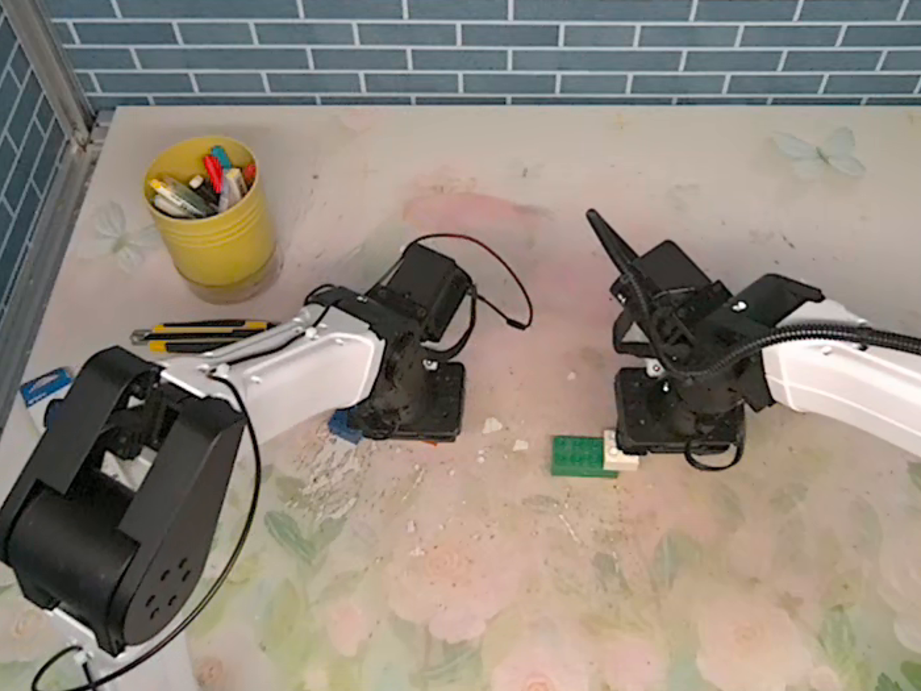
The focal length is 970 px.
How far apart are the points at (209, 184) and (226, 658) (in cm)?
45.3
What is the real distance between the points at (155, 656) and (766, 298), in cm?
43.9
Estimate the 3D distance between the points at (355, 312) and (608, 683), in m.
0.394
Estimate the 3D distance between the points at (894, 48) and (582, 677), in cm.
82.0
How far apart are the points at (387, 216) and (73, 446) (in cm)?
64.7
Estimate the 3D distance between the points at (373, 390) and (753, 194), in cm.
64.5
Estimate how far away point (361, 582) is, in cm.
86.8
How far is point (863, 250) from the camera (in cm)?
111.5
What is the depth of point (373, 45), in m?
1.186
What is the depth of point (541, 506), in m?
0.913
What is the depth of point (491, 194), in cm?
116.1
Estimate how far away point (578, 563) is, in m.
0.879
